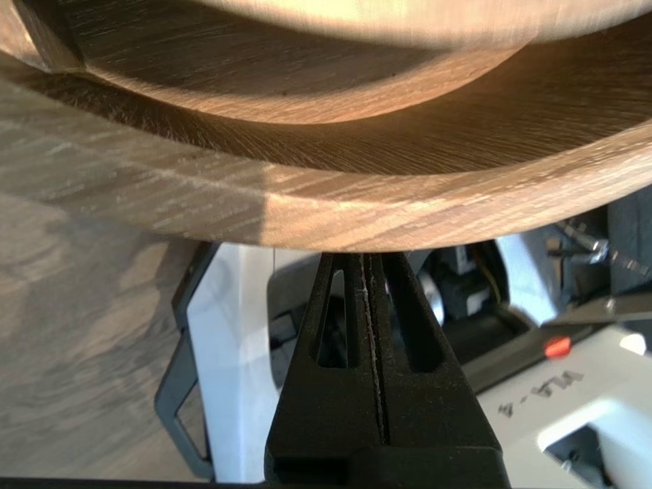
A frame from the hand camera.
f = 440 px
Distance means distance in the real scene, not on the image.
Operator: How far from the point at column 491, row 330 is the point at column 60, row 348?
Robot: 64.0 centimeters
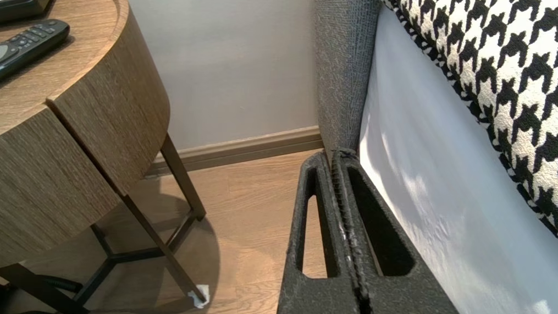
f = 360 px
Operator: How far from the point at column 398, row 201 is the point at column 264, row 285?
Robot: 55.3 centimeters
